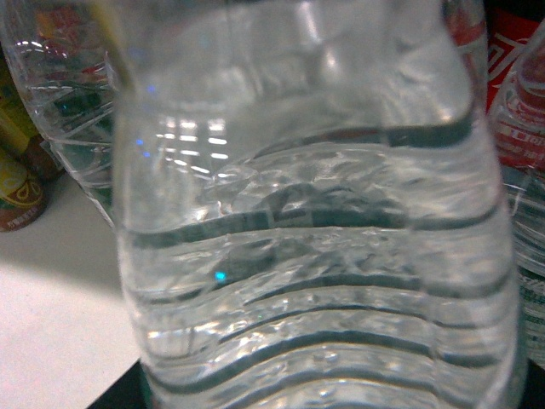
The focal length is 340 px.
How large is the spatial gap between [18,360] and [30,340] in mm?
13

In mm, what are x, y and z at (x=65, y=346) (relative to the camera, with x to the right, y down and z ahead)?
(-149, 93, 236)

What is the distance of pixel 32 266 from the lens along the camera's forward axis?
29.2cm

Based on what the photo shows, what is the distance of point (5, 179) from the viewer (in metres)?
0.308

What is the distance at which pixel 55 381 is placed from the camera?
22.1cm

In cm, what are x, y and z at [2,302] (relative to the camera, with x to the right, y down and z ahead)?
(-22.0, 7.2, 27.0)

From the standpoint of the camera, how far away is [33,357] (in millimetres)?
234

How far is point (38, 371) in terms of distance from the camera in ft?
0.743

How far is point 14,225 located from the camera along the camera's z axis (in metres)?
0.327

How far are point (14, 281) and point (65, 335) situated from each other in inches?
3.34

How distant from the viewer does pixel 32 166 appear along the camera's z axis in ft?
1.104

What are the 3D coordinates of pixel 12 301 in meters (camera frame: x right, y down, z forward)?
(-0.212, 0.070, 0.270)

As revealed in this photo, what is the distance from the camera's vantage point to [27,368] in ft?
0.752

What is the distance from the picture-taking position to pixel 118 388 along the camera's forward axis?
7.3 centimetres
